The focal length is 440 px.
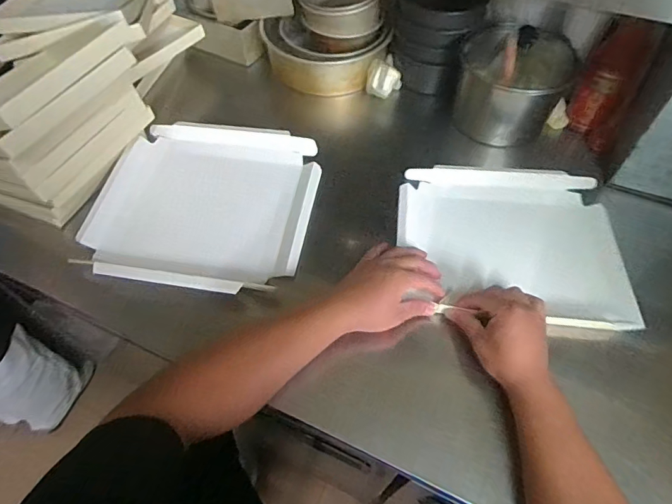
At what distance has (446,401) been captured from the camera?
0.557 metres

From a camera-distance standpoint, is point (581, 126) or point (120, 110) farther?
point (581, 126)

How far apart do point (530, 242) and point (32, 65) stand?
0.844 metres

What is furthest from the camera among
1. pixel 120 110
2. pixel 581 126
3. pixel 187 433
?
pixel 581 126

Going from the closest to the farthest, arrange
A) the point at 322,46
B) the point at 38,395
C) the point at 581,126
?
the point at 581,126
the point at 322,46
the point at 38,395

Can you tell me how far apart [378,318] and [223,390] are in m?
0.201

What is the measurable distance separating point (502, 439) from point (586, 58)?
63.5 centimetres

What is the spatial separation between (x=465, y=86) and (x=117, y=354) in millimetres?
1263

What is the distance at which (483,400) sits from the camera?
53.9cm

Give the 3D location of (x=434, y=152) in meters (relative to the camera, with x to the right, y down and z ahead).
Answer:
(0.201, -0.204, 0.898)

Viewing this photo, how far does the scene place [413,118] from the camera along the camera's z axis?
892mm

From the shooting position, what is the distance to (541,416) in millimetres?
455

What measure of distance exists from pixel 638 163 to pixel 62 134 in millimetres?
828

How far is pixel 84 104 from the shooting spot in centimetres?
59.0

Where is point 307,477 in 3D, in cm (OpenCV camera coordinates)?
(-7.4, 59.3, 115.0)

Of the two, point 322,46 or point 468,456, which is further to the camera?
point 322,46

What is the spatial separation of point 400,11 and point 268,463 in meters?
1.100

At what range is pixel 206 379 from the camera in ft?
1.591

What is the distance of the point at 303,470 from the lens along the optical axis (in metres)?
1.156

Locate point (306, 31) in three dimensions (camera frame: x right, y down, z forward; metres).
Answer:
(-0.058, -0.436, 0.867)

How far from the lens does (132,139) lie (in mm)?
723

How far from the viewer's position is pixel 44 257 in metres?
1.006

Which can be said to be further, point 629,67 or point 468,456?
point 629,67
